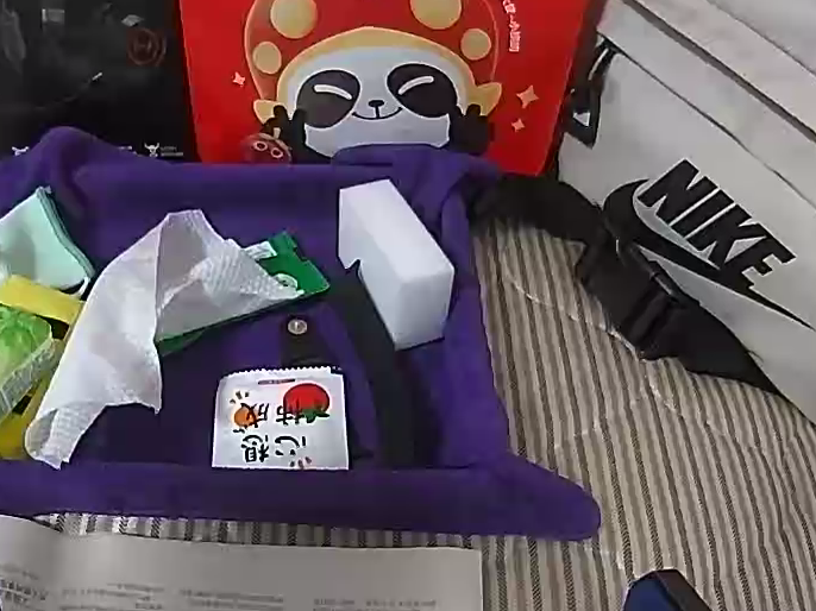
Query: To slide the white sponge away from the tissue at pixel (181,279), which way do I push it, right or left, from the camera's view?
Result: Right.
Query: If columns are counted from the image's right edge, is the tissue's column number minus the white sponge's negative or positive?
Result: Positive.
